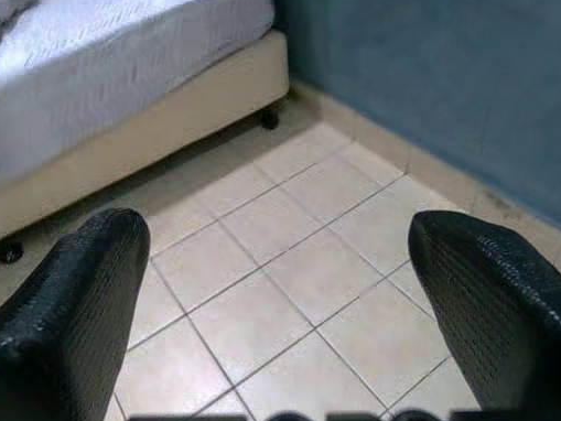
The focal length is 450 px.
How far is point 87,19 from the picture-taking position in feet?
2.865

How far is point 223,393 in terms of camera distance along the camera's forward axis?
0.784m

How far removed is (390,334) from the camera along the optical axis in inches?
32.29

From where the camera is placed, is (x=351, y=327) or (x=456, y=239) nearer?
(x=456, y=239)

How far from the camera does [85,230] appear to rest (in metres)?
0.082

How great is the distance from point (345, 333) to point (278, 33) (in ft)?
2.397

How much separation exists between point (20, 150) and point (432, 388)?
2.871 ft

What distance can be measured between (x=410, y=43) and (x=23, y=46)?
2.467ft

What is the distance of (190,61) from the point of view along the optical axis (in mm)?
982

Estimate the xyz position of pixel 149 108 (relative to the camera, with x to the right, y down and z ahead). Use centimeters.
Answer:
(-29.7, -23.0, 98.8)

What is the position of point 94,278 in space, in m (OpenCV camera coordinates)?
(-0.029, 0.010, 0.068)

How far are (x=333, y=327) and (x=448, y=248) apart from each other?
786 millimetres

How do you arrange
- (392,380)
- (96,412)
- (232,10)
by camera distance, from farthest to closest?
1. (232,10)
2. (392,380)
3. (96,412)

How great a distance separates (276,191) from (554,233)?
571mm

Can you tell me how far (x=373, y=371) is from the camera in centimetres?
78.0

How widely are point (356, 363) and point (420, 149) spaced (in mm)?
489

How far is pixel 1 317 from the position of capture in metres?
0.062

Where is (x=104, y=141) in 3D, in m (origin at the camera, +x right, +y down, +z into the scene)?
(-0.391, -0.153, 0.967)

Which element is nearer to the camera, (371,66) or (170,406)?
(170,406)

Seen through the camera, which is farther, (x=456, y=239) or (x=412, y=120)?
(x=412, y=120)

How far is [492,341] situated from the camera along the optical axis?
0.245 ft

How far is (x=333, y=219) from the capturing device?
100.7 centimetres

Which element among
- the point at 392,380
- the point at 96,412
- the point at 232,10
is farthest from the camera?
the point at 232,10
